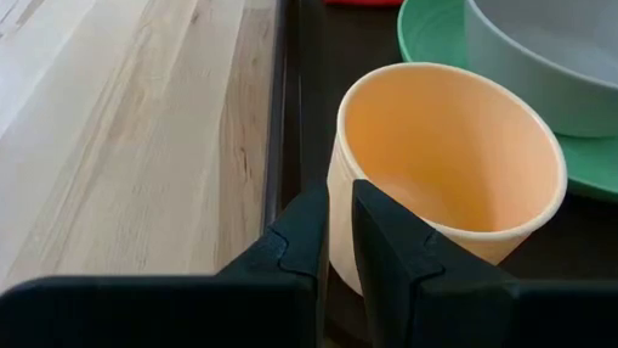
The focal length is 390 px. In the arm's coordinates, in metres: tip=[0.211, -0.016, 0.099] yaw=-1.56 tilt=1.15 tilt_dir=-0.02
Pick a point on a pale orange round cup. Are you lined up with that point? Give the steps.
Pale orange round cup: pixel (442, 136)
Spot straight below the gripper: (317, 335)
Gap right in the image ≈ 0.058 m
Gap up in the image ≈ 0.070 m
Image right, in the arm's axes = (cos(yaw), sin(yaw)) = (cos(-1.56), sin(-1.56)) = (0.011, -1.000)
Image up, in the arm's axes = (-sin(yaw), cos(yaw)) = (1.000, 0.011)
Move = gap right · image right + gap up · image up = 0.058 · (0.011, -1.000) + 0.070 · (1.000, 0.011) = (0.071, -0.057) m
Target = tip + move = (0.211, -0.016) + (0.071, -0.057) = (0.282, -0.073) m
Distance to move = √(0.071² + (-0.057)²) = 0.091 m
Lined up (within 0.02 m)? 0.091 ≥ 0.02, so no
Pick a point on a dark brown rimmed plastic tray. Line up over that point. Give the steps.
Dark brown rimmed plastic tray: pixel (604, 240)
Spot straight below the gripper: (317, 335)
Gap right in the image ≈ 0.170 m
Gap up in the image ≈ 0.053 m
Image right, in the arm's axes = (cos(yaw), sin(yaw)) = (cos(-1.56), sin(-1.56)) = (0.011, -1.000)
Image up, in the arm's axes = (-sin(yaw), cos(yaw)) = (1.000, 0.011)
Move = gap right · image right + gap up · image up = 0.170 · (0.011, -1.000) + 0.053 · (1.000, 0.011) = (0.055, -0.169) m
Target = tip + move = (0.211, -0.016) + (0.055, -0.169) = (0.266, -0.185) m
Distance to move = √(0.055² + (-0.169)²) = 0.178 m
Lined up already (within 0.02 m)? 0.178 ≥ 0.02, so no
